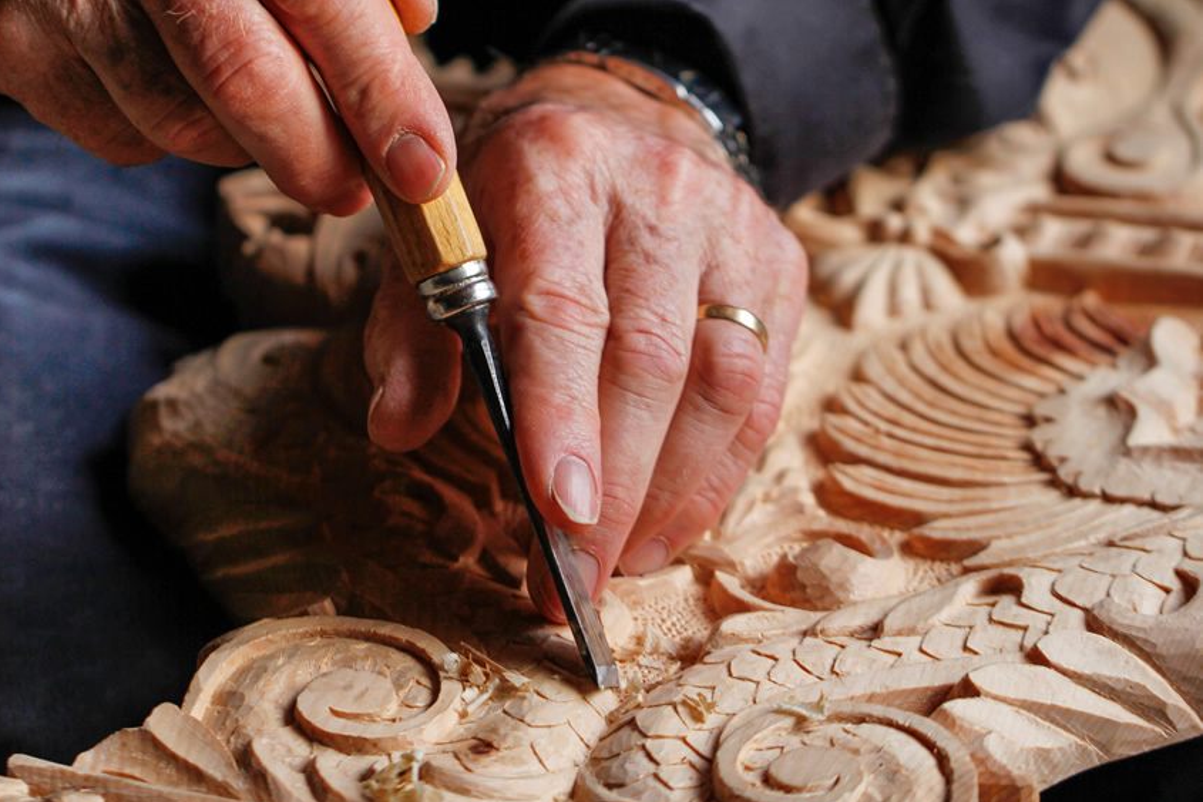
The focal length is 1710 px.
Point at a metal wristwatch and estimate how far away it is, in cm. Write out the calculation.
Location: (671, 90)
Opposite edges: (584, 33), (759, 174)
Span in pixels = √((759 − 584)² + (174 − 33)²) = 225 px
Physical span ≈ 7.1 cm
Distance from the camera = focal length × physical span / span in pixels = 1710 × 7.1 / 225 = 54.0 cm
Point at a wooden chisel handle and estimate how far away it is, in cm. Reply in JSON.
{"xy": [403, 218], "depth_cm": 40.5}
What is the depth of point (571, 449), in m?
0.399
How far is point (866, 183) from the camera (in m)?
0.606
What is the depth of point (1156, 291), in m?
0.528
